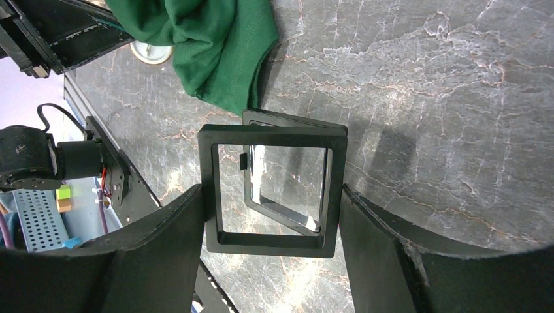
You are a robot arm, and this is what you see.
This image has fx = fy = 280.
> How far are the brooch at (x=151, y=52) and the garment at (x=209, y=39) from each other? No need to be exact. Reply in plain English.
16 centimetres or so.
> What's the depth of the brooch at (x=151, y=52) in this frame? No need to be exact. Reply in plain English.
Around 34 centimetres.
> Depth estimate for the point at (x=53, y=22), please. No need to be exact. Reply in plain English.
24 centimetres or so.
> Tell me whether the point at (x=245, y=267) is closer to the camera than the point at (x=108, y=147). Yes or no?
Yes.
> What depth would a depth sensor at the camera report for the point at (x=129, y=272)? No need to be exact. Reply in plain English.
About 6 centimetres from the camera.
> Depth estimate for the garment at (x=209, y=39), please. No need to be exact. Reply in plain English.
It's about 21 centimetres away.
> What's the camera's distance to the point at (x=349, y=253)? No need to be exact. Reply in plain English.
Close to 12 centimetres.
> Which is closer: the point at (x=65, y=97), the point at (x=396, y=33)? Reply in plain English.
Pretty sure it's the point at (x=396, y=33).
